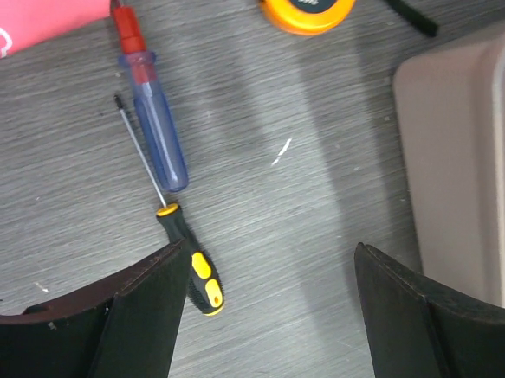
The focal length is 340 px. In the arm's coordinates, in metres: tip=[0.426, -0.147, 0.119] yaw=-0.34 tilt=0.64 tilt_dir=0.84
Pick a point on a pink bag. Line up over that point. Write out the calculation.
Pink bag: at (29, 22)
Spot straight below the gripper: (235, 192)
Gap right in the image ≈ -0.096 m
Gap up in the image ≈ 0.093 m
Image right, in the arm's axes = (cos(yaw), sin(yaw)) = (cos(-0.34), sin(-0.34)) = (0.943, -0.333)
Image up, in the arm's axes = (-sin(yaw), cos(yaw)) = (0.333, 0.943)
Move = gap right * image right + gap up * image up = -0.096 * (0.943, -0.333) + 0.093 * (0.333, 0.943) = (-0.060, 0.120) m
Goal = tip + move = (0.426, -0.147) + (-0.060, 0.120) = (0.366, -0.027) m
Distance to move = sqrt((-0.060)^2 + 0.120^2) = 0.134 m
Lined up before the move (within 0.02 m)? 0.134 >= 0.02, so no
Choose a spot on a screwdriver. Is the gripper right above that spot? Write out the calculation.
Screwdriver: at (137, 60)
Spot straight below the gripper: (235, 192)
Gap right in the image ≈ -0.056 m
Gap up in the image ≈ 0.082 m
Image right, in the arm's axes = (cos(yaw), sin(yaw)) = (cos(-0.34), sin(-0.34)) = (0.943, -0.333)
Image up, in the arm's axes = (-sin(yaw), cos(yaw)) = (0.333, 0.943)
Move = gap right * image right + gap up * image up = -0.056 * (0.943, -0.333) + 0.082 * (0.333, 0.943) = (-0.026, 0.096) m
Goal = tip + move = (0.426, -0.147) + (-0.026, 0.096) = (0.400, -0.051) m
Distance to move = sqrt((-0.026)^2 + 0.096^2) = 0.099 m
Lined up (within 0.02 m)? 0.099 >= 0.02, so no
